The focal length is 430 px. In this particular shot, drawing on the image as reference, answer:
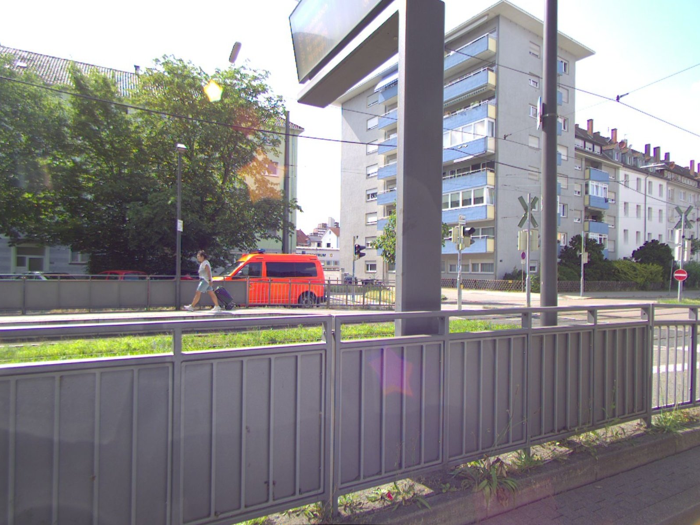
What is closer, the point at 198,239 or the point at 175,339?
the point at 175,339

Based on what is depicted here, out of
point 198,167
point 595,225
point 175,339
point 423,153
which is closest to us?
point 423,153

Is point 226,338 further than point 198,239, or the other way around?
point 198,239

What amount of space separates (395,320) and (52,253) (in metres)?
31.3

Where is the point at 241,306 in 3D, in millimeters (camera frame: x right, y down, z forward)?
(-3081, 1211, 12158)

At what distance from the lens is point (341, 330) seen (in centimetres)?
991

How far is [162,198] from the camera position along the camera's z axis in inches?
750

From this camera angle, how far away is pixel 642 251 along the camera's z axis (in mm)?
45882

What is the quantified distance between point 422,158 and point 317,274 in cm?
1422

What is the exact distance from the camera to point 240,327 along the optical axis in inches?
415

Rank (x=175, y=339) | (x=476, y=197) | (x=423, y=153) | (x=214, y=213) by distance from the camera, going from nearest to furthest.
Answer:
(x=423, y=153) → (x=175, y=339) → (x=214, y=213) → (x=476, y=197)

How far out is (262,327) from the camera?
10.4 meters

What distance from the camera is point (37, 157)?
22.2 metres

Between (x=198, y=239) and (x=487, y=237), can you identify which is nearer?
(x=198, y=239)

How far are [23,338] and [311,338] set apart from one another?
5682 millimetres

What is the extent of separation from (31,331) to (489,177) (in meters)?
34.2

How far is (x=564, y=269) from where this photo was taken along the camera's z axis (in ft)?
117

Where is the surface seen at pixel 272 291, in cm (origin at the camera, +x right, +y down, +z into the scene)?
(-286, 100, 1571)

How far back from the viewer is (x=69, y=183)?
20.4 m

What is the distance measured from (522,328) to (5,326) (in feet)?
37.2

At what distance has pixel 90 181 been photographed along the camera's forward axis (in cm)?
2029

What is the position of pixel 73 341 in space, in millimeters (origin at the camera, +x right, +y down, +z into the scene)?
(-5025, 1390, 7742)

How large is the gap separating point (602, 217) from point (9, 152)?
5281cm
